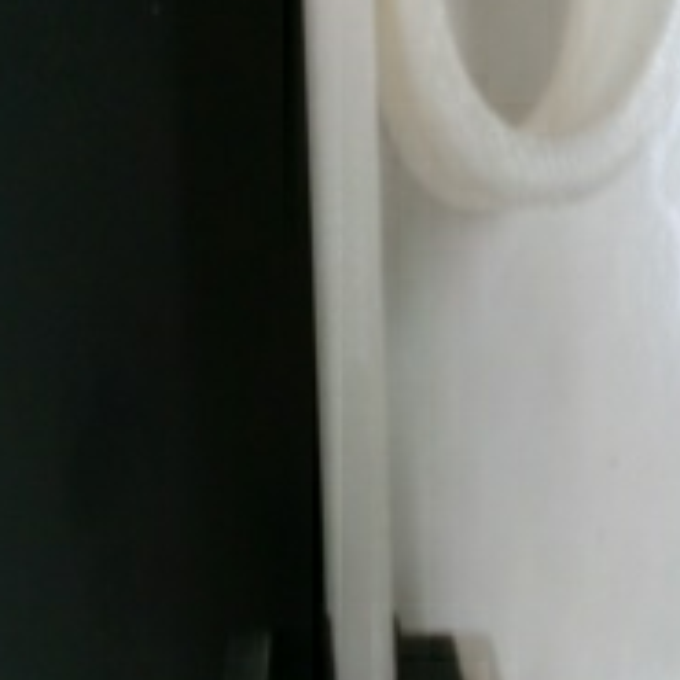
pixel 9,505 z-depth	0.105 m
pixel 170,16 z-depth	0.101 m
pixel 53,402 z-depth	0.105 m
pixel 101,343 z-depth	0.104 m
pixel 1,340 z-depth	0.104 m
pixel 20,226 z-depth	0.103 m
